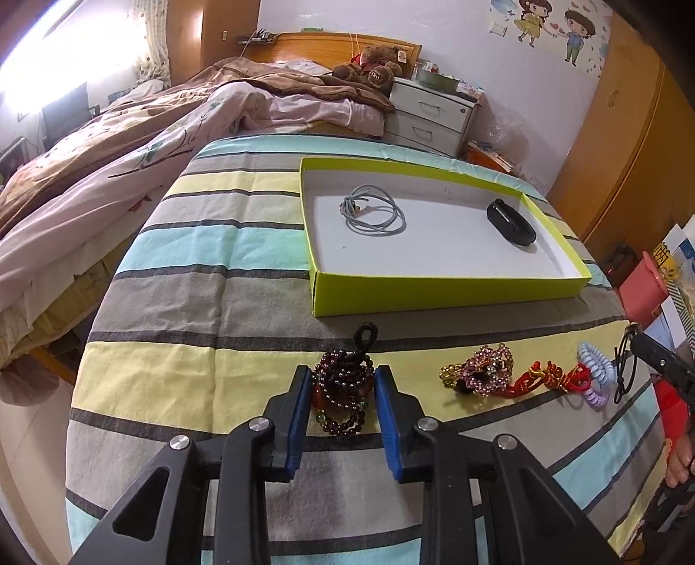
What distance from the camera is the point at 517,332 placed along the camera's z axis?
0.17 metres

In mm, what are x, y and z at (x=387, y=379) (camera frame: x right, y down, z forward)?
(16, 39, 101)

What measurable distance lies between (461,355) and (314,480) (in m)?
0.11

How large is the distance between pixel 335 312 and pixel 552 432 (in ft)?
0.55

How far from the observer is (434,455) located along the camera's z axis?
59mm

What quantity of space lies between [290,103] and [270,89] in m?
0.09

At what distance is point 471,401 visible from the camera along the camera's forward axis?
129 mm

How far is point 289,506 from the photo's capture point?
8.3 cm

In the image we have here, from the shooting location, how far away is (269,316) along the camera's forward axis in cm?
14.3

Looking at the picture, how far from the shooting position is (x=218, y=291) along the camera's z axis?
146mm

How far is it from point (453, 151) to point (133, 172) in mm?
1255

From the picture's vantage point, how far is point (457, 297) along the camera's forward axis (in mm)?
158

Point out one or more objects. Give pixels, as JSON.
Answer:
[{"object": "garnet bead bracelet", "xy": [344, 391]}]

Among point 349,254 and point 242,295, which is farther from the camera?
point 349,254

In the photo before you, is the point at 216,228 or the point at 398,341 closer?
the point at 398,341

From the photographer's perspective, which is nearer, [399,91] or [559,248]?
[559,248]

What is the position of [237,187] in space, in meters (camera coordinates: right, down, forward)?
(-0.103, -0.092, 0.228)

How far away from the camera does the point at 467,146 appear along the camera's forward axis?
48.55 inches
